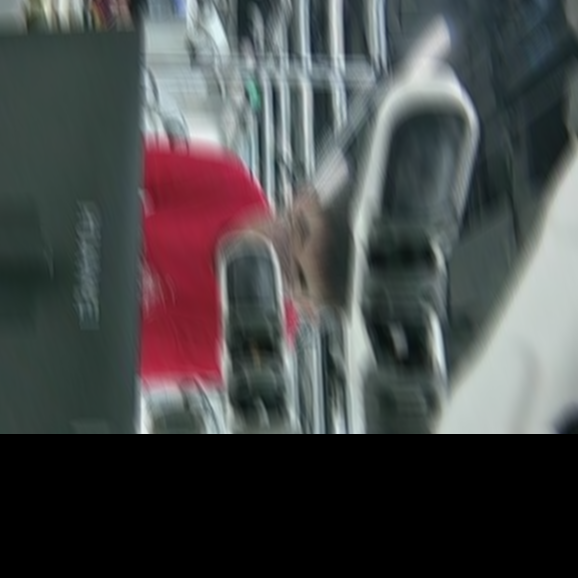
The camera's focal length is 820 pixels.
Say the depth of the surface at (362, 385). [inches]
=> 7.1
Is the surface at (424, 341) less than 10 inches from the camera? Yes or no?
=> Yes
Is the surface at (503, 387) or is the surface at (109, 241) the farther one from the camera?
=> surface at (109, 241)
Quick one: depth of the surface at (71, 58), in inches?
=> 33.1
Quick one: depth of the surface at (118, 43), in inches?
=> 33.5
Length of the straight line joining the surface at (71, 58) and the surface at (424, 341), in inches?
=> 28.8
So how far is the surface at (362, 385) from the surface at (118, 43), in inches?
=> 28.8
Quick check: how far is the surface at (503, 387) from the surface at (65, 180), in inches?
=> 29.2
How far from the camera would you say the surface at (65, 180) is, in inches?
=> 31.4
